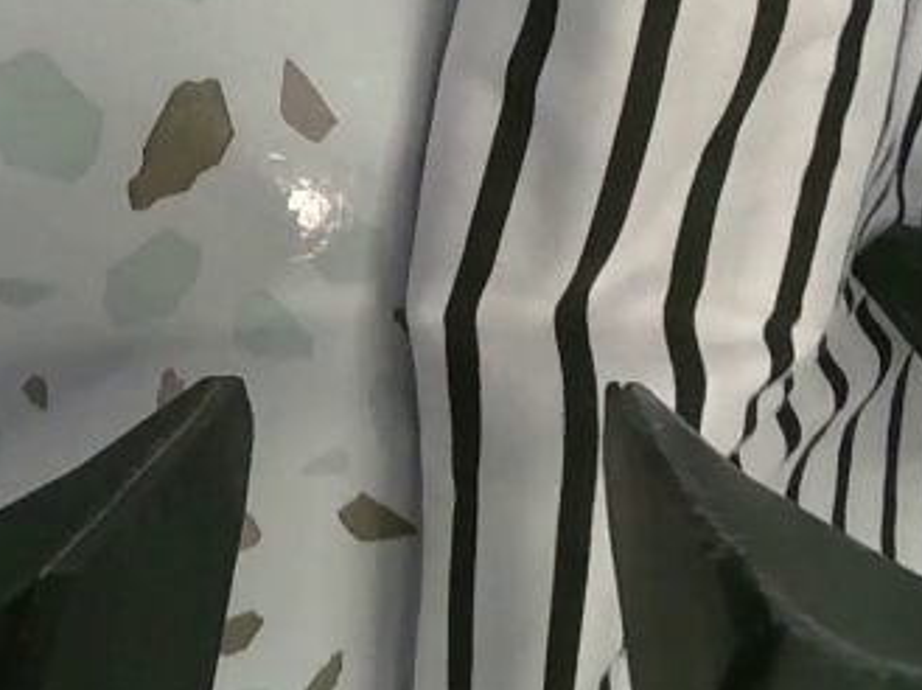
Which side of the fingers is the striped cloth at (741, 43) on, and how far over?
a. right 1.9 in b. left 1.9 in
a
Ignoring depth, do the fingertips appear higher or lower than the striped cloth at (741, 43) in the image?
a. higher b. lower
b
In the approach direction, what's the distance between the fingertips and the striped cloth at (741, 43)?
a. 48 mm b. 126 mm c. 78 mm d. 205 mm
a
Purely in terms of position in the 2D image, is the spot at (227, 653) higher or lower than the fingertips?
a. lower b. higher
a
